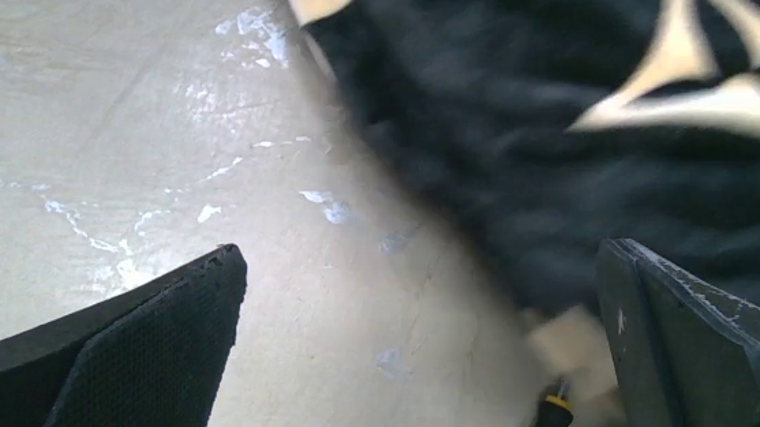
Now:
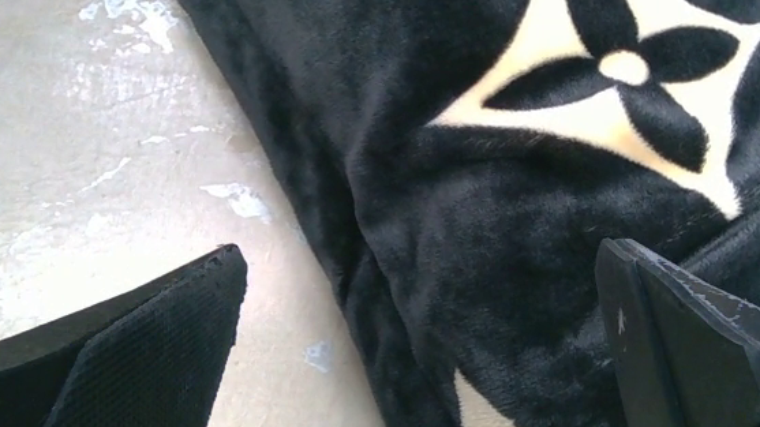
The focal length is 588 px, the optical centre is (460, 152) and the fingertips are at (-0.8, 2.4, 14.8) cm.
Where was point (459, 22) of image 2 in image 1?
[596, 43]
